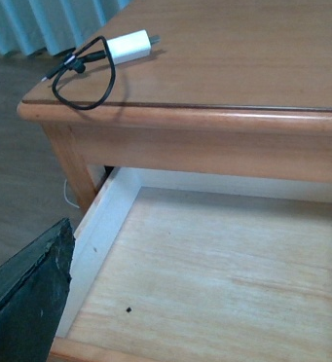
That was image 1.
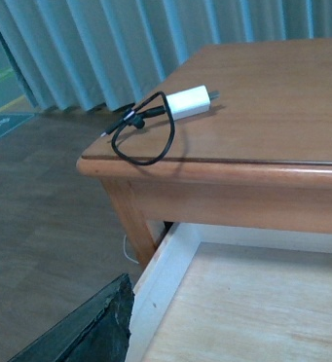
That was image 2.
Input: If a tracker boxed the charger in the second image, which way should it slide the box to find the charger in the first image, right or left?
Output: left
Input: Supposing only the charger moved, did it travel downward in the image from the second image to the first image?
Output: no
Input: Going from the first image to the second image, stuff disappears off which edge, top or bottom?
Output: bottom
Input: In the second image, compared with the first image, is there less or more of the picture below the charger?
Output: less
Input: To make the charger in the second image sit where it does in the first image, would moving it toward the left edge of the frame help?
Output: yes
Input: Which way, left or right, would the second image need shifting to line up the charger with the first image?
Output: left
